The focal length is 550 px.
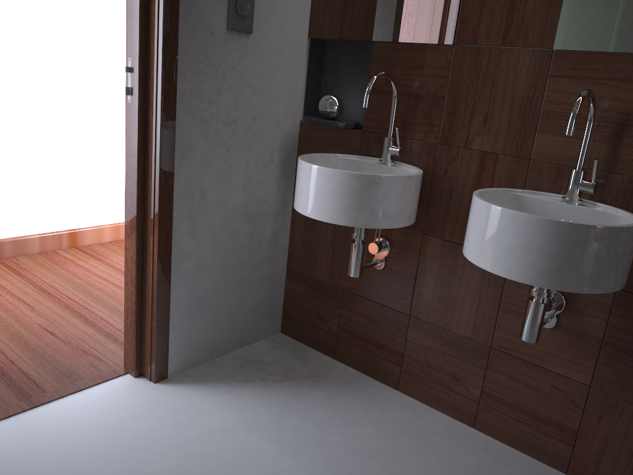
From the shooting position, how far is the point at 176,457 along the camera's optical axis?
5.36 feet

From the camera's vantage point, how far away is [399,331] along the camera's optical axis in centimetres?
207

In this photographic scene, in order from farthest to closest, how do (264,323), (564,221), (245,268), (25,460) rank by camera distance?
(264,323) > (245,268) > (25,460) > (564,221)

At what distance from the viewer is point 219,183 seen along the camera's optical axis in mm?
1990

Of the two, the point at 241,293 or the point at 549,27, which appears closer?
the point at 549,27

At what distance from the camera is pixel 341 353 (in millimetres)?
2275

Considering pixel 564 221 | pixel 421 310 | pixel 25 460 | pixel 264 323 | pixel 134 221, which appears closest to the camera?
pixel 564 221

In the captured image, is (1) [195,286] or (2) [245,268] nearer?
(1) [195,286]

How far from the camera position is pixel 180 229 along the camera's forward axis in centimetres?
191

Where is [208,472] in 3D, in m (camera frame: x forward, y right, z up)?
(1.59, -0.31, -0.68)

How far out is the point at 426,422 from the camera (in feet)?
6.37

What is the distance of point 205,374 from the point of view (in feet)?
6.87

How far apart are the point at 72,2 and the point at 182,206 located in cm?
180

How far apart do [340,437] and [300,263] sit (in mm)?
787

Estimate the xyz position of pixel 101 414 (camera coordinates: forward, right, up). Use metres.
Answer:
(1.80, -0.70, -0.58)

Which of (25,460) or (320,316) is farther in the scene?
(320,316)

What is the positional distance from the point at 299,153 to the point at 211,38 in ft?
2.02

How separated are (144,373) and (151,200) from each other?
0.66 meters

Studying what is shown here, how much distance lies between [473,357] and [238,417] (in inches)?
32.6

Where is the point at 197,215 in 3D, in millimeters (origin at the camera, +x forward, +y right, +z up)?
(1952, -424, 78)

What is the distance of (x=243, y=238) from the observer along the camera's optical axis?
7.09ft

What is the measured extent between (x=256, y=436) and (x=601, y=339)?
1.10 m

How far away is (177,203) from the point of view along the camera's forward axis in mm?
1872
